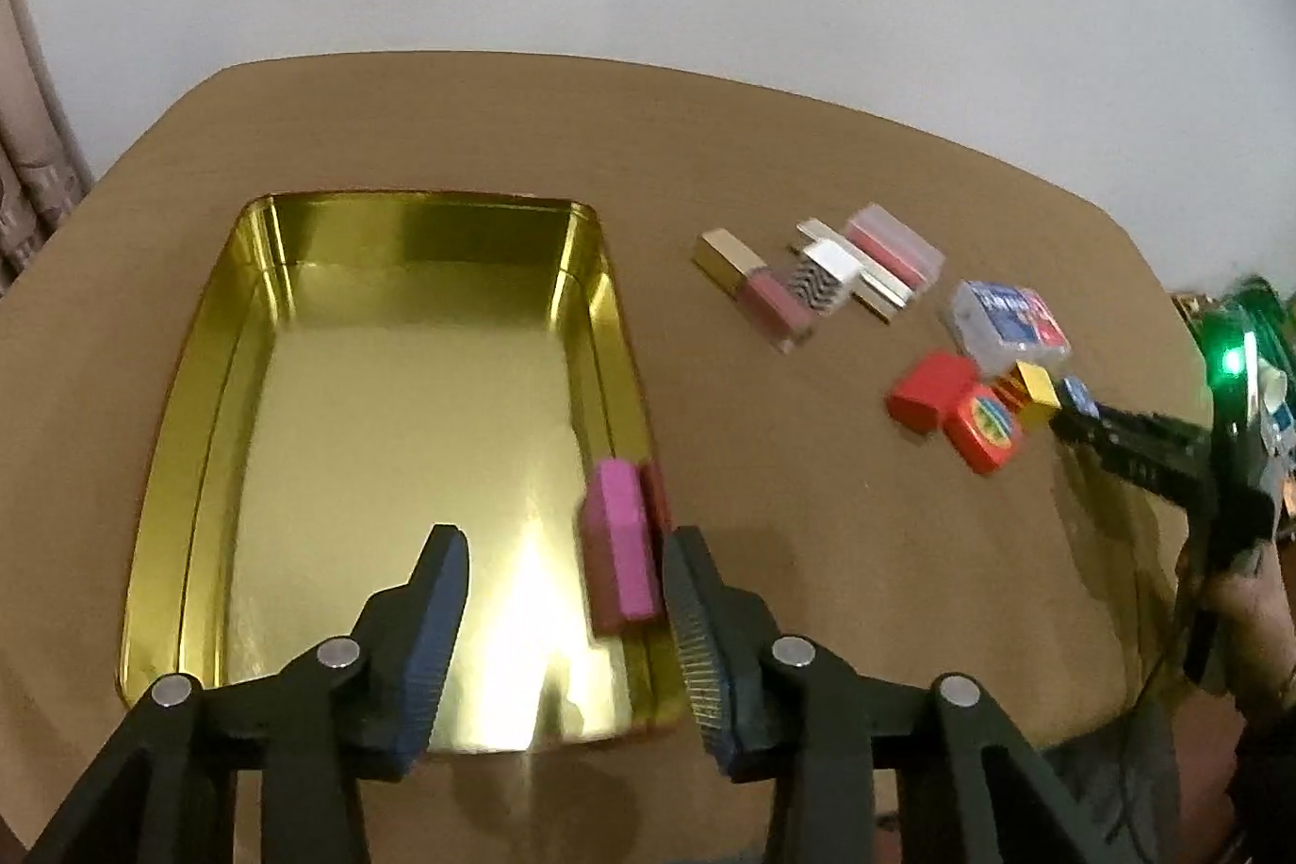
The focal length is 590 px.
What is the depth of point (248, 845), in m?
0.139
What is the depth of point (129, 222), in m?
0.313
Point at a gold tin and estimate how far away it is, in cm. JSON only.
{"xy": [194, 413], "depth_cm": 20.4}
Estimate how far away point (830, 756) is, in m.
0.057
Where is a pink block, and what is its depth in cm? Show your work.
Pixel: (619, 555)
Edges: (608, 459), (627, 628)
Size in pixels = sqrt((627 - 608)^2 + (628 - 459)^2) = 170 px
Actual size: about 5.8 cm
Distance from the camera = focal length * actual size / size in pixels = 590 * 5.8 / 170 = 20.1 cm
